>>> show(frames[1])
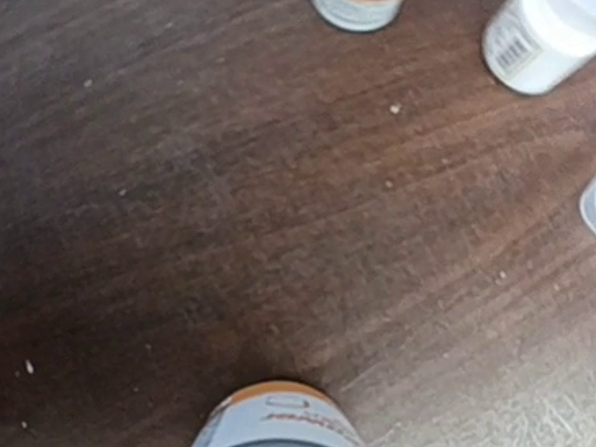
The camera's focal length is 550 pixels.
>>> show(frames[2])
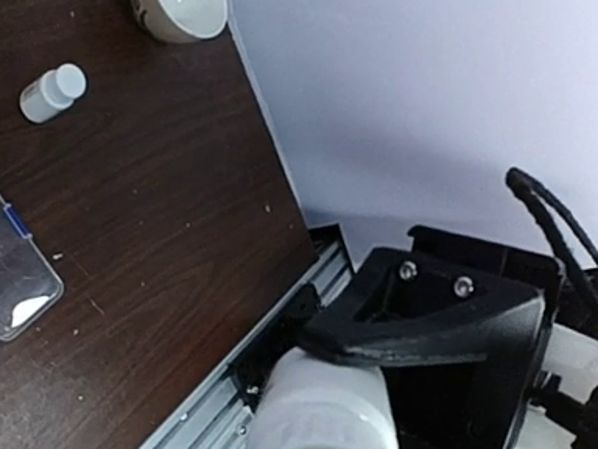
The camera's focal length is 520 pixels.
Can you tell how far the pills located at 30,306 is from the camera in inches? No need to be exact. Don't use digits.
fifteen inches
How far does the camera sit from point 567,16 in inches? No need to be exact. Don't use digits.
twenty-one inches
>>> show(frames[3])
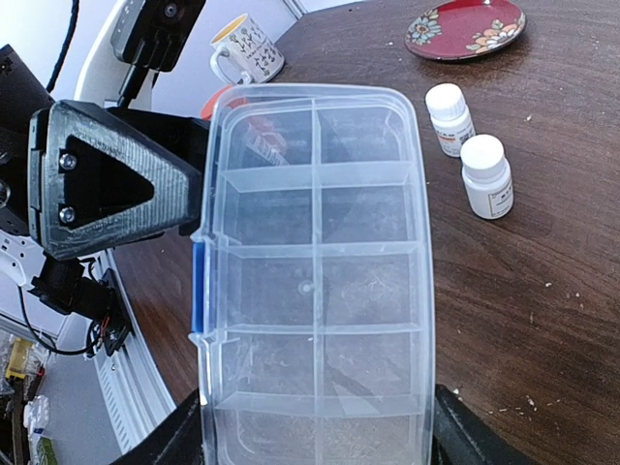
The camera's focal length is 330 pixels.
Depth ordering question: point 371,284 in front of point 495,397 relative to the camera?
yes
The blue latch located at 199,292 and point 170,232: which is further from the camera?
point 170,232
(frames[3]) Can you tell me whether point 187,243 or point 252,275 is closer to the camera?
point 252,275
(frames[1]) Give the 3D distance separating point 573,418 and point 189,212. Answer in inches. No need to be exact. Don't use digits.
six inches
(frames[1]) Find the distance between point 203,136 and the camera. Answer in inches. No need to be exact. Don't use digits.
eight inches
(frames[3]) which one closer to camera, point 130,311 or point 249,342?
point 249,342
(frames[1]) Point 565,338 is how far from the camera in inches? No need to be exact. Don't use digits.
seven inches
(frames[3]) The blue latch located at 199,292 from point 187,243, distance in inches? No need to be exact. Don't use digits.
fourteen inches
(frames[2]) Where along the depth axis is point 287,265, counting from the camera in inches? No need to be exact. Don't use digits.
twenty-seven inches
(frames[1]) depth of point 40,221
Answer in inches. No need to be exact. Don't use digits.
seven inches
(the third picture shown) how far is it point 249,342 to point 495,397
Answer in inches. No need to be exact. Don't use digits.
six inches
